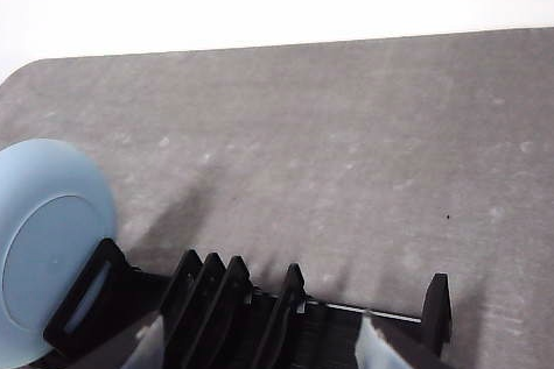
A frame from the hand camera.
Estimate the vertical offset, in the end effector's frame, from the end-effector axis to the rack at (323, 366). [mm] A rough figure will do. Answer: Move 184 mm down.
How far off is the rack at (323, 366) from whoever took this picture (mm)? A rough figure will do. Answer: Close to 416 mm.
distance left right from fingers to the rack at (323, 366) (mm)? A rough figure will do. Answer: Approximately 48 mm to the right.
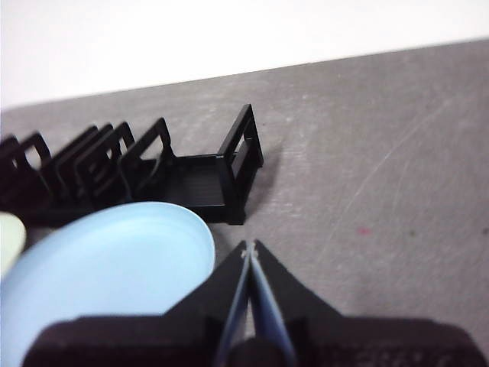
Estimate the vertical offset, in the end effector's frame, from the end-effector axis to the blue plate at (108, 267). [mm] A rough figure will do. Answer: Move 123 mm down.
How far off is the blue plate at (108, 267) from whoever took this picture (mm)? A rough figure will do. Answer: Close to 329 mm.
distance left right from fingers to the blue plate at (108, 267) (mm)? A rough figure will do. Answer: Approximately 136 mm to the left.
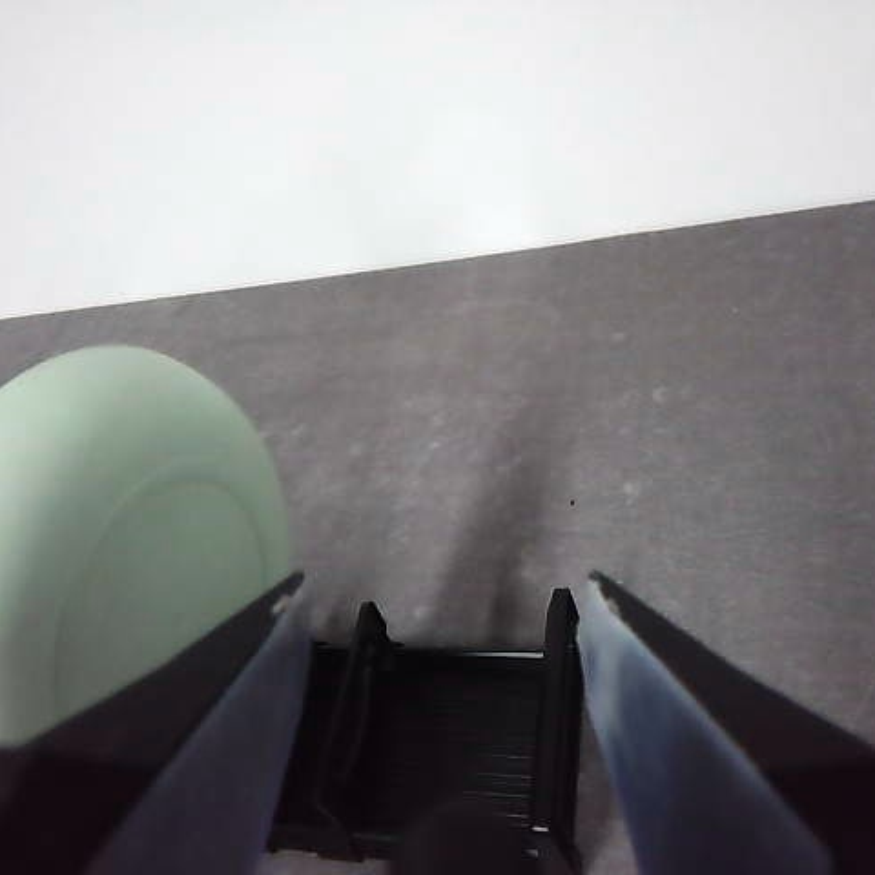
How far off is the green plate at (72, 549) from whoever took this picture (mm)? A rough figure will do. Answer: Close to 271 mm.
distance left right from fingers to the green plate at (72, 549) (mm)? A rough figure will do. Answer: Approximately 124 mm to the left.
